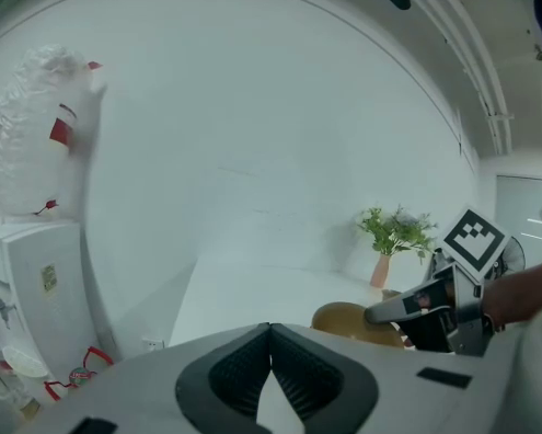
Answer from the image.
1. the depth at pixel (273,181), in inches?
22.3 in.
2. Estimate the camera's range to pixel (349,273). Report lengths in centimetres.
68.3 cm.
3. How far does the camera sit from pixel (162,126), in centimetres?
44.8 cm.
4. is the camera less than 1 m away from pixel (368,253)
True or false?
True.
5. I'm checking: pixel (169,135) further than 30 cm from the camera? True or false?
True.
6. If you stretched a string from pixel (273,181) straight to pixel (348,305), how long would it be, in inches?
17.9 in.
